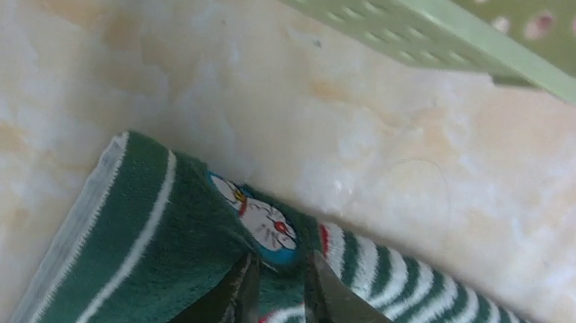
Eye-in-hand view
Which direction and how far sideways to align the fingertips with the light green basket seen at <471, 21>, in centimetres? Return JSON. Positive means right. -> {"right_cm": 3.8}
